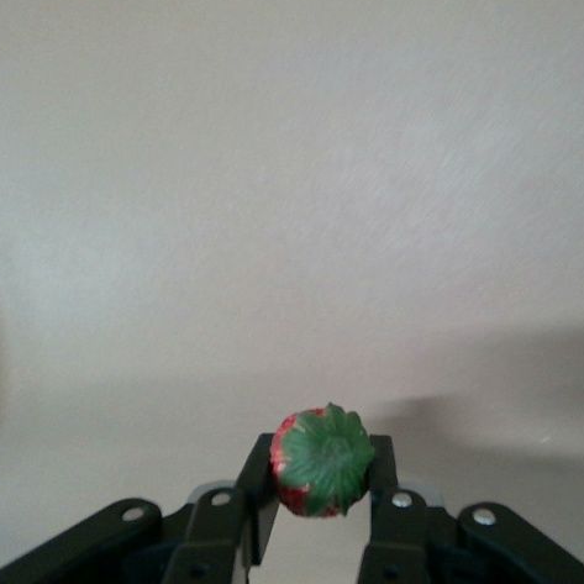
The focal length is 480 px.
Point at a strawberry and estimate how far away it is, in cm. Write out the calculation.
Location: (321, 461)
Edges: (310, 410), (338, 514)
Apparent span = sqrt((338 - 310)^2 + (514 - 410)^2) = 108 px
Actual span ≈ 3.0 cm
Depth = focal length * actual span / apparent span = 480 * 3.0 / 108 = 13.3 cm
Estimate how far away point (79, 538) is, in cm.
10.2
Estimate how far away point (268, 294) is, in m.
0.216
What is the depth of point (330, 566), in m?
0.215
